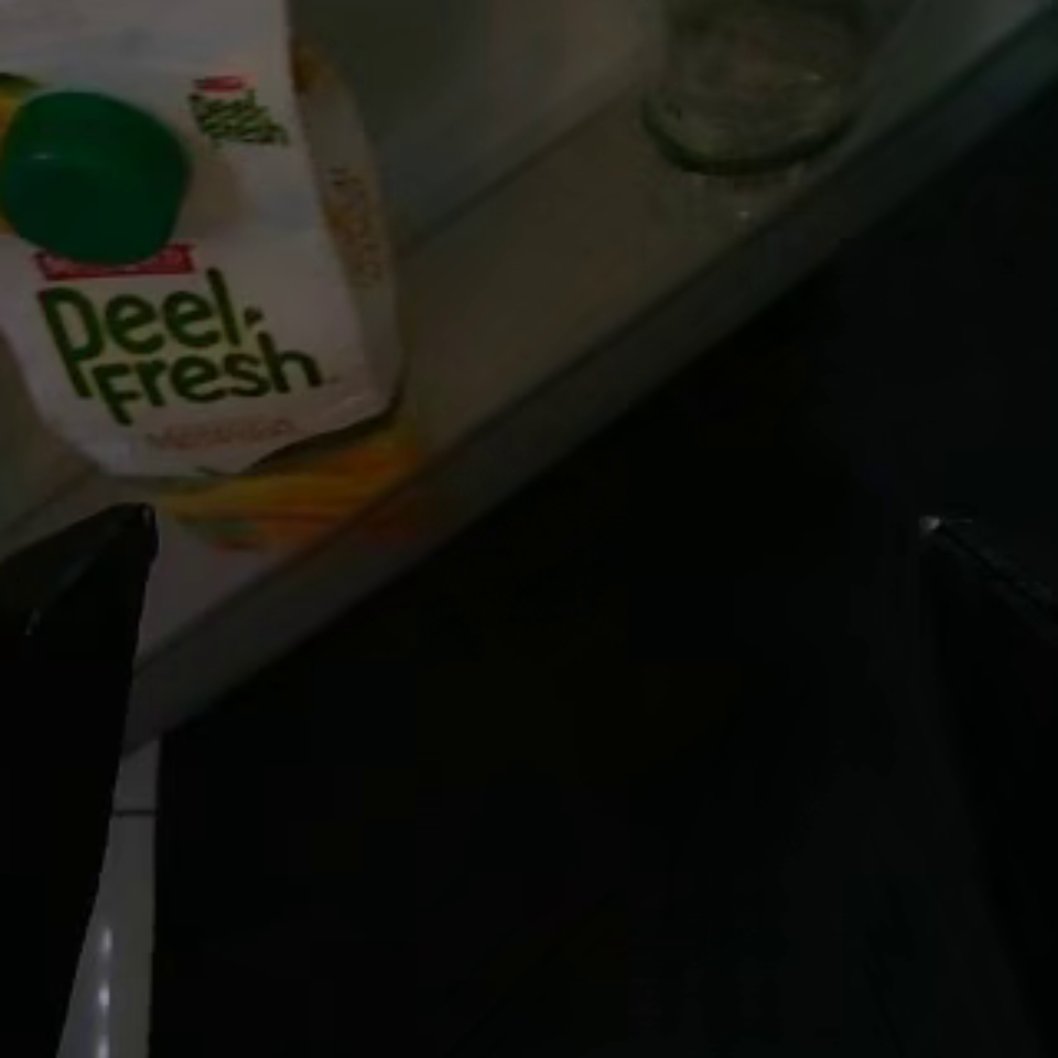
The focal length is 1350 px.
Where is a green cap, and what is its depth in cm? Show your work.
Location: (90, 183)
Opposite edges: (1, 147), (180, 207)
Size in the image = sqrt((180 - 1)**2 + (207 - 147)**2) = 189 px
Actual size ~ 2.0 cm
Depth = focal length * actual size / size in the image = 1350 * 2.0 / 189 = 14.3 cm
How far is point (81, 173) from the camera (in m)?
0.147
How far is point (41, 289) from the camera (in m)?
0.171
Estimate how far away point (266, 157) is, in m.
0.156
